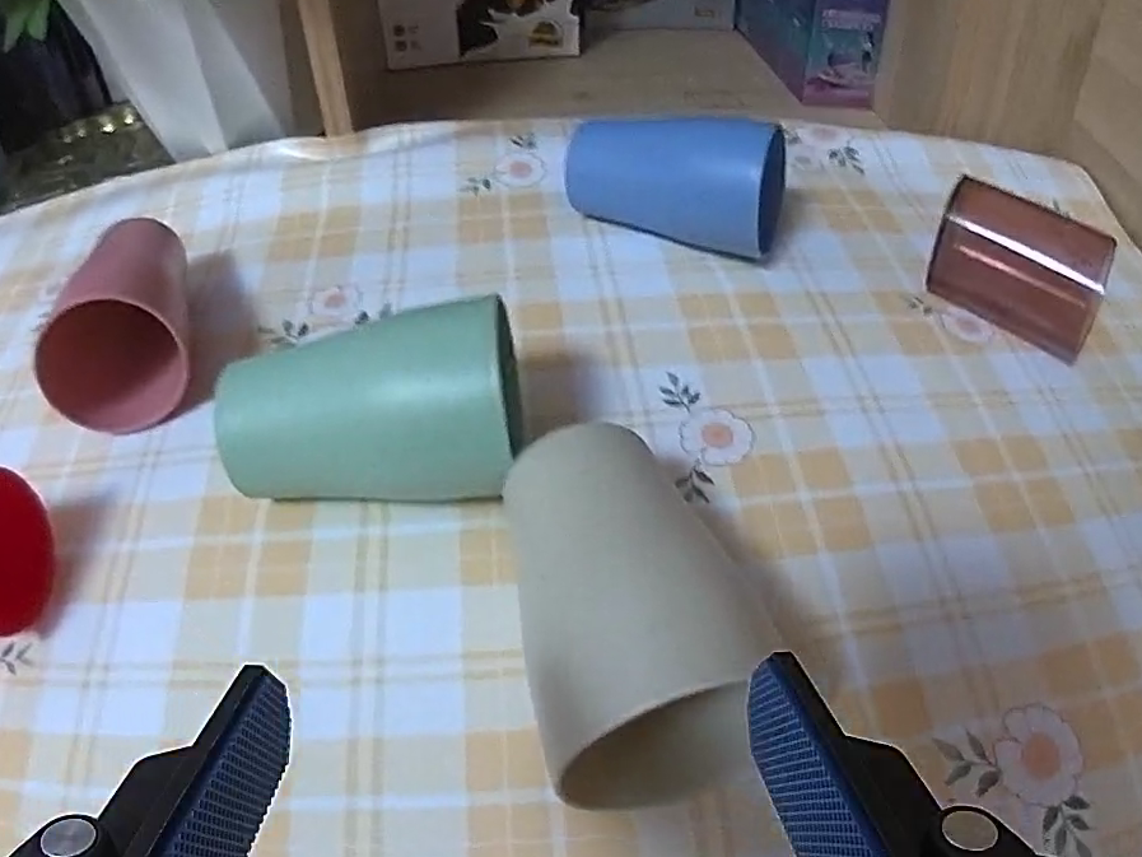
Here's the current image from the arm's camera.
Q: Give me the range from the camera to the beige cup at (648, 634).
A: 187mm
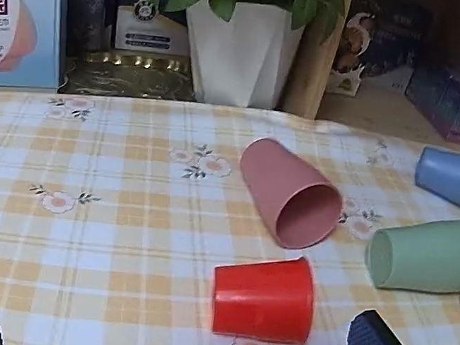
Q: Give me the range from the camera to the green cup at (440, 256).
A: 329mm
